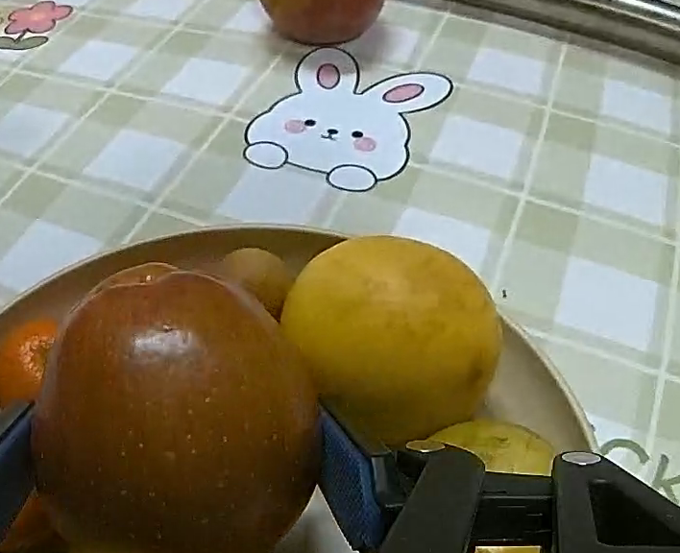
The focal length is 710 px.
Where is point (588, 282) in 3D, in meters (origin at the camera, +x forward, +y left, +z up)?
(0.287, -0.104, -0.003)

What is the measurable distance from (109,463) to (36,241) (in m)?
0.23

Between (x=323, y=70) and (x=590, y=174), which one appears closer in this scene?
(x=590, y=174)

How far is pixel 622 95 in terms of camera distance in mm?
367

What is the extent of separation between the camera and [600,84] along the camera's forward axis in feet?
1.23

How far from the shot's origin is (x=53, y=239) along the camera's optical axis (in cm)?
30.8

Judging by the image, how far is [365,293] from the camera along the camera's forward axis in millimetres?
198

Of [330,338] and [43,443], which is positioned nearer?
[43,443]

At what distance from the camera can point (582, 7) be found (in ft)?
1.27

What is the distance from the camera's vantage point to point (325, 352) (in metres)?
0.20

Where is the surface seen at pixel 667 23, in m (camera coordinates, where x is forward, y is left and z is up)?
(0.372, -0.199, 0.141)

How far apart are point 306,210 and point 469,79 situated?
0.427 feet

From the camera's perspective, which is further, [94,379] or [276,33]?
[276,33]

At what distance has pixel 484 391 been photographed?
0.21m

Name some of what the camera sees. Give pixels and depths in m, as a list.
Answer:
- glossy red-brown apple (176, 425): 0.113 m
- shallow beige bowl (546, 371): 0.221 m

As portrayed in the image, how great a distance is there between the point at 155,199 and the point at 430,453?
0.25 m

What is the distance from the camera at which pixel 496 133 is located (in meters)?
0.35

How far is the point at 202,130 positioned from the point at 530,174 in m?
0.16
